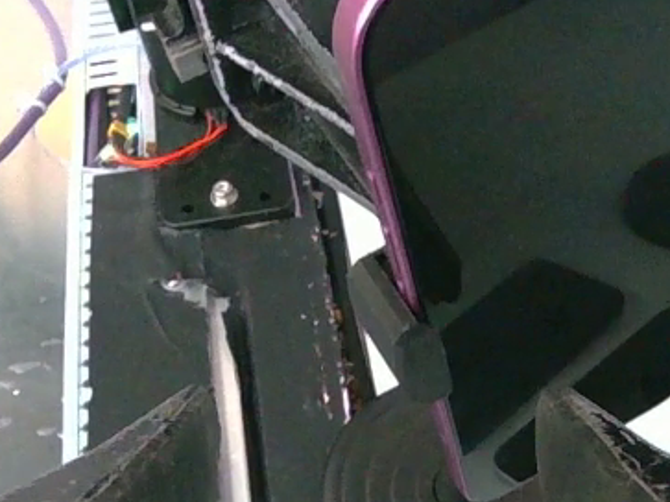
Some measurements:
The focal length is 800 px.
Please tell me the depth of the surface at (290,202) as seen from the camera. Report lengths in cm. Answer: 41.9cm
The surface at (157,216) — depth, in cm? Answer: 42.4cm
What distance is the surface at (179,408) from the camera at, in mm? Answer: 133mm
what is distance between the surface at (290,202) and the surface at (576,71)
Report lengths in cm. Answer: 29.8cm
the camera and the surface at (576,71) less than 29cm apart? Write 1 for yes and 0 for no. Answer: 1
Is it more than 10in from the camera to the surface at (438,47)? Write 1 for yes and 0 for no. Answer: 0
